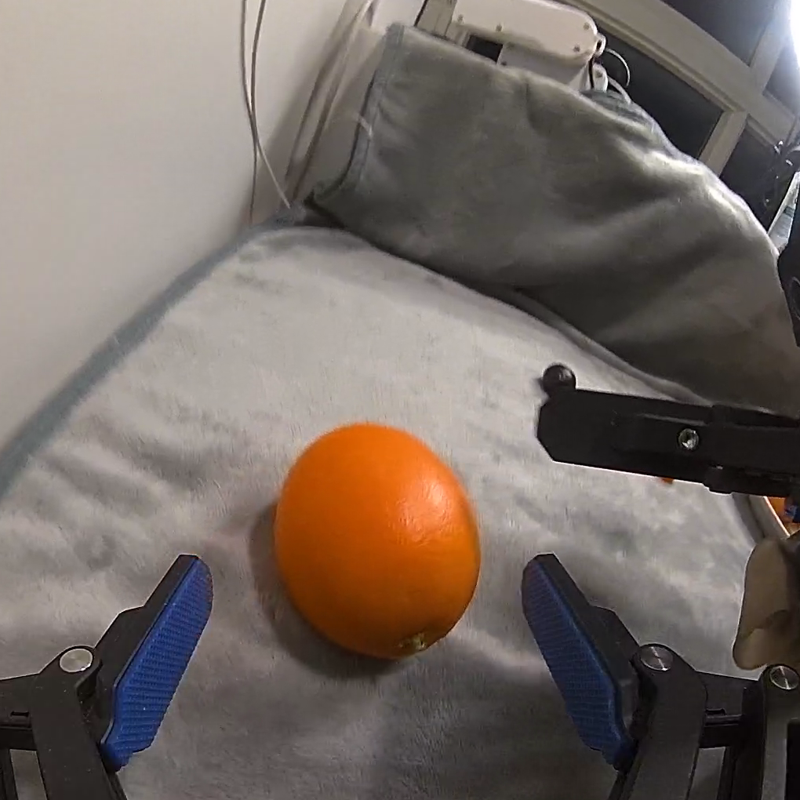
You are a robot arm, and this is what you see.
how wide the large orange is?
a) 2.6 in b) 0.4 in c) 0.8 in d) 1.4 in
a) 2.6 in
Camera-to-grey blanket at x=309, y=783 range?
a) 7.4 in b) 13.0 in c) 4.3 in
c) 4.3 in
